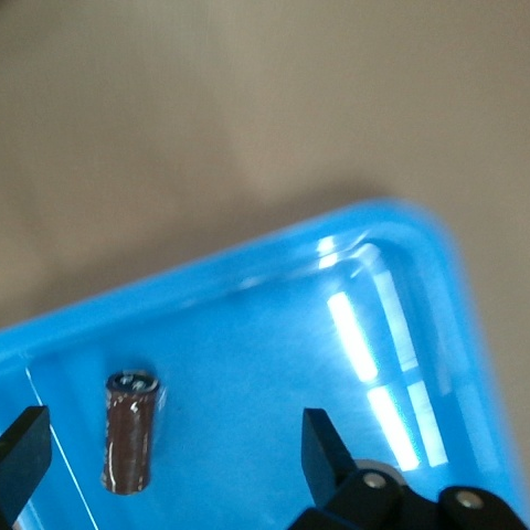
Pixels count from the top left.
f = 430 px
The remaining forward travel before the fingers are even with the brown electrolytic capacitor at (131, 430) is 6 cm.
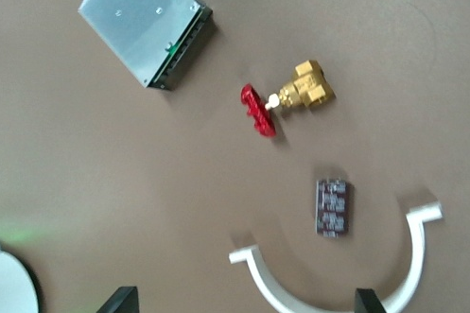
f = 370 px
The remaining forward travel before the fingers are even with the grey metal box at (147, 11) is 21 cm.
